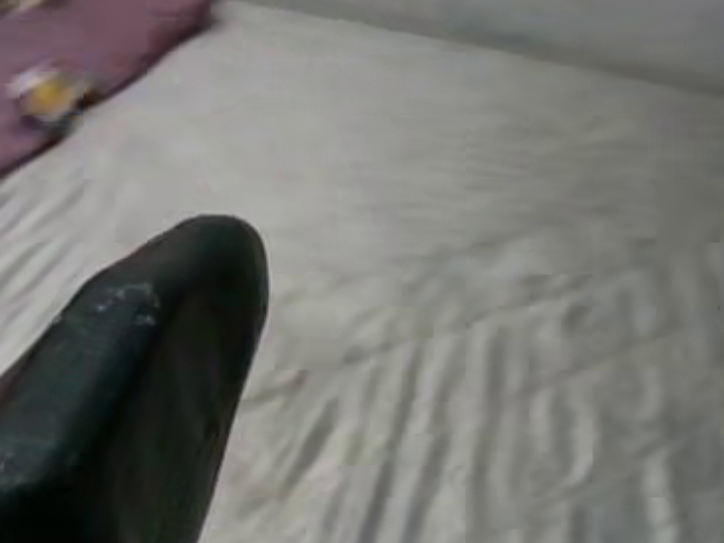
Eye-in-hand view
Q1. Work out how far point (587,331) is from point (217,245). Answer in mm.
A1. approx. 685 mm

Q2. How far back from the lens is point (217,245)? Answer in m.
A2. approx. 0.092 m

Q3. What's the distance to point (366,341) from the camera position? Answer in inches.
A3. approx. 27.7 in

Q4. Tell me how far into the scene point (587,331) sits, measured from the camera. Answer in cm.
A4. approx. 73.7 cm

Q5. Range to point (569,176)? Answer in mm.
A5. approx. 973 mm

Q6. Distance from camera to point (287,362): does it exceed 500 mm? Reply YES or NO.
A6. YES

